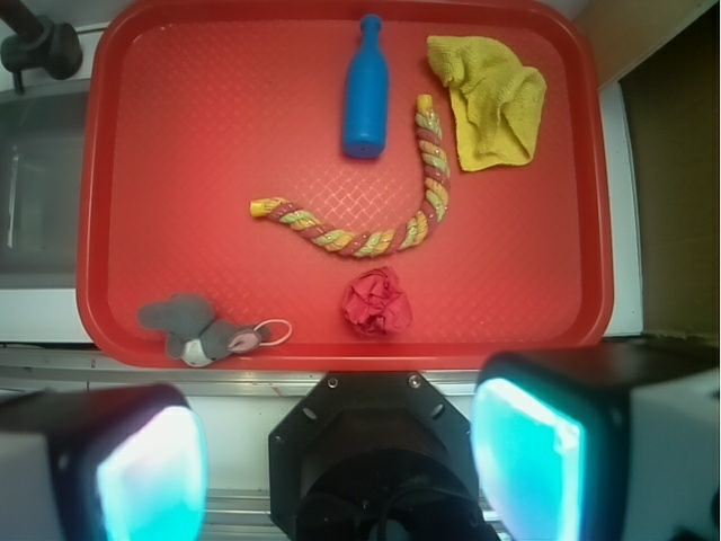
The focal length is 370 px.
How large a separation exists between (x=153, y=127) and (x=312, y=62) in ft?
0.448

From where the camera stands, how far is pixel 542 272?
0.286 metres

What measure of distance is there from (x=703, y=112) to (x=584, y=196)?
0.100m

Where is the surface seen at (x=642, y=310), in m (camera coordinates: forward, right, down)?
(0.290, 0.248, 0.029)

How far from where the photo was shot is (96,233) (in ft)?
0.894

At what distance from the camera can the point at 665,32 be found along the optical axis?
0.214m

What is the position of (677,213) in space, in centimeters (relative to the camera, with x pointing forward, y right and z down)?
(26.0, 25.5, -4.7)

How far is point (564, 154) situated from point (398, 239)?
0.159 meters

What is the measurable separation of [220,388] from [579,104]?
36.3 cm

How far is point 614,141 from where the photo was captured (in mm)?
295

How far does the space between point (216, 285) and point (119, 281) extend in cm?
7.7

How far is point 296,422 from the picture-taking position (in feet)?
0.861

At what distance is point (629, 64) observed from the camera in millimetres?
255

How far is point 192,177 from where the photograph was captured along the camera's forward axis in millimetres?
284

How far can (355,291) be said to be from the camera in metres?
0.245

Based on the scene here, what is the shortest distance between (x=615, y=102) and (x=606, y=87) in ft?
0.067

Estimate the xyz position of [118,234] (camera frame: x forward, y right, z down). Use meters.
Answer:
(0.282, -0.174, -0.032)

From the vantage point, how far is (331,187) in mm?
285
